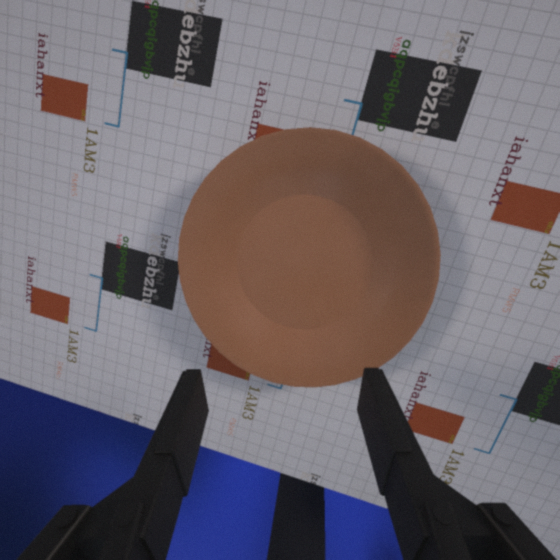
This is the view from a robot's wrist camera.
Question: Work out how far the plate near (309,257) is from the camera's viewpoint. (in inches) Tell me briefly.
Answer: 8.7 in from the camera.

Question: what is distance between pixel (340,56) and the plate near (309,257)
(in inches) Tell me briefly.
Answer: Straight line: 5.6 in.

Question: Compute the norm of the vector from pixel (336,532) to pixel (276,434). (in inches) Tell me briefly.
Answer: Around 60.3 in, point to point.

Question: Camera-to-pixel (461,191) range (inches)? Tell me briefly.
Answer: Approximately 7.9 in.

